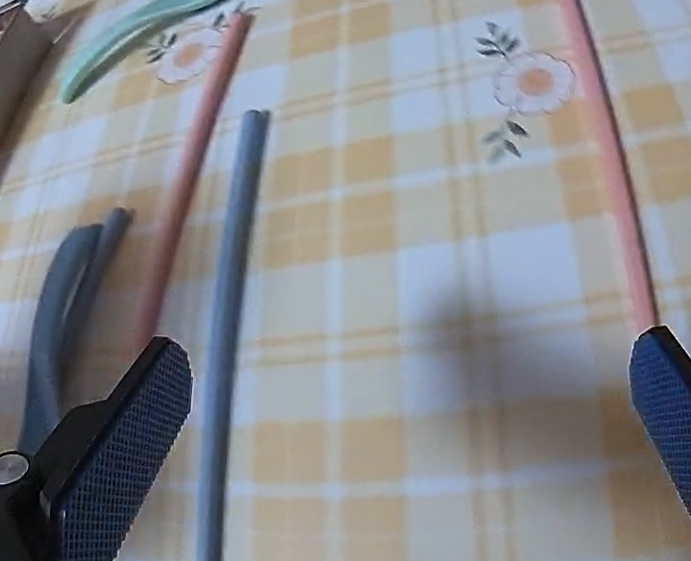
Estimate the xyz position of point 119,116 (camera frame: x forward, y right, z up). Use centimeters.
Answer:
(28.0, -11.7, 8.0)

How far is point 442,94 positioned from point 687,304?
118 millimetres

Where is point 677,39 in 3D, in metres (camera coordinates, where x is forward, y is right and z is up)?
(0.185, 0.125, 0.088)

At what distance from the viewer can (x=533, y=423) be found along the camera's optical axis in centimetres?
15.6

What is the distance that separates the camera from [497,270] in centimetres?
17.8

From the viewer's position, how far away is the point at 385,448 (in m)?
0.17

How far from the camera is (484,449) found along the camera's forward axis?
0.520ft

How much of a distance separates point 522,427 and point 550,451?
10 millimetres

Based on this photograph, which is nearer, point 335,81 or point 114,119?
point 335,81

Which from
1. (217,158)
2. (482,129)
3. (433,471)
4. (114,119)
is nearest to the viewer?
(433,471)

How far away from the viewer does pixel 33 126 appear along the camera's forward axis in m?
0.31

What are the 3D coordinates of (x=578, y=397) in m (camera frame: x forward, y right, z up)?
(0.154, 0.063, -0.034)

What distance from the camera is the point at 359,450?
0.17 meters

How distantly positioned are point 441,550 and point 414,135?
141mm

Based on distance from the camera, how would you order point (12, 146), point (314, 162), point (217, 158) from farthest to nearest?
point (12, 146) > point (217, 158) > point (314, 162)

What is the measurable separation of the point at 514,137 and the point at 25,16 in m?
0.32

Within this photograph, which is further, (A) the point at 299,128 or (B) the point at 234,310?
(A) the point at 299,128

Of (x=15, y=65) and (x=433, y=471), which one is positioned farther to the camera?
(x=15, y=65)

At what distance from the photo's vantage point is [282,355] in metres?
0.19

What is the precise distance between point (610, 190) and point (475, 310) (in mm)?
58

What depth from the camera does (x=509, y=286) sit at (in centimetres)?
17.5

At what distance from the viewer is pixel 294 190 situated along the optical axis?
0.718 ft

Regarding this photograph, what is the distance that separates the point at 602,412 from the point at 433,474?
0.05 m
